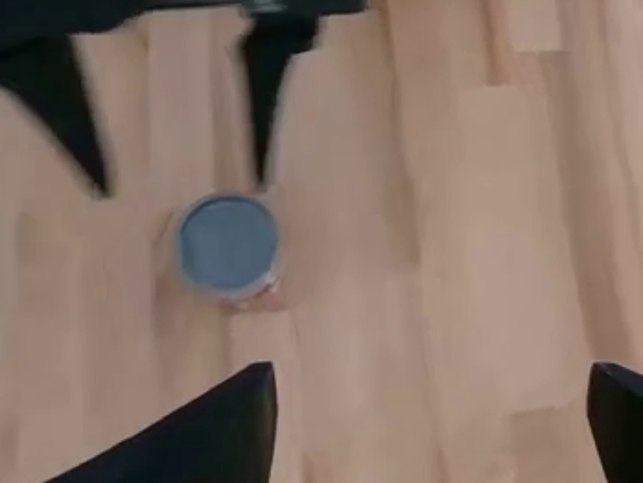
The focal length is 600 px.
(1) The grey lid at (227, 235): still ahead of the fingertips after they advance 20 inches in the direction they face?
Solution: No
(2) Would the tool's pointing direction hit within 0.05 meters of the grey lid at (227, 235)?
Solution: No
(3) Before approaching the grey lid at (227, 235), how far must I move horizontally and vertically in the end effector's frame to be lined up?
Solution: 4.2 inches left; 1.8 inches down
